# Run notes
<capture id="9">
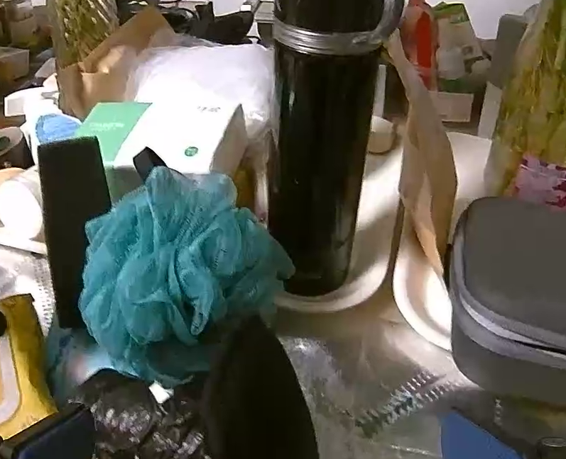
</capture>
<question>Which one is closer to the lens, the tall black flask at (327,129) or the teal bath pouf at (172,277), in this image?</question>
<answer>Between the tall black flask at (327,129) and the teal bath pouf at (172,277), the one more in the foreground is the teal bath pouf.</answer>
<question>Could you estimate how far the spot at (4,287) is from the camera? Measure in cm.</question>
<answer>The camera is separated from the spot at (4,287) by 39.0 centimetres.</answer>
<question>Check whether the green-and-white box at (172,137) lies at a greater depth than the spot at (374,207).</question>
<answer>no</answer>
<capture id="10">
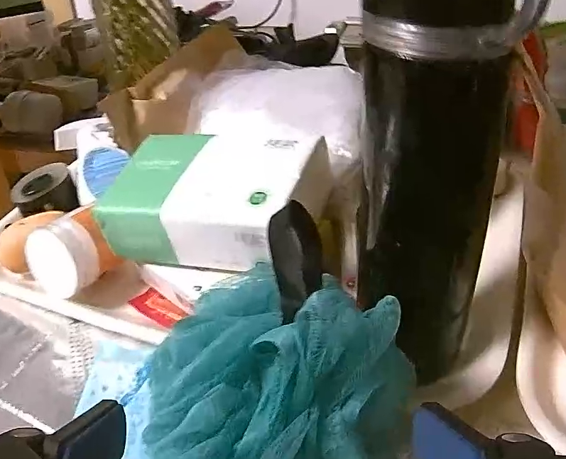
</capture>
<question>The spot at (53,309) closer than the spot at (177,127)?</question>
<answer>yes</answer>
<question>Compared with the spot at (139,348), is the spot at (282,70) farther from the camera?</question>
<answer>yes</answer>
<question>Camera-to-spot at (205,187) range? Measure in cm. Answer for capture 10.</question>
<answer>The spot at (205,187) is at a depth of 30.8 centimetres.</answer>
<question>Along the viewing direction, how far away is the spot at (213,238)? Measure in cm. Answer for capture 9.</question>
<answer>The z-distance from the camera to the spot at (213,238) is 26.9 centimetres.</answer>
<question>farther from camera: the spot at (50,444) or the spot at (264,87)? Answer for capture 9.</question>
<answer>Of the spot at (50,444) and the spot at (264,87), the more remote from the camera is the spot at (264,87).</answer>
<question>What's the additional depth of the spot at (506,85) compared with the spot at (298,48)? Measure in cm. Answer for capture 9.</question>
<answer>Measured from the camera, the spot at (506,85) sits behind the spot at (298,48) by 15.8 centimetres.</answer>
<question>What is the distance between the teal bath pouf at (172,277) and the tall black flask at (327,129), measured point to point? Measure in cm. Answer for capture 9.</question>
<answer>The tall black flask at (327,129) lies at a distance from the teal bath pouf at (172,277) of about 12.5 centimetres.</answer>
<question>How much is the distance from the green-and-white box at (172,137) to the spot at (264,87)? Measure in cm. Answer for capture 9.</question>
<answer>The green-and-white box at (172,137) and the spot at (264,87) are 11.6 centimetres apart.</answer>
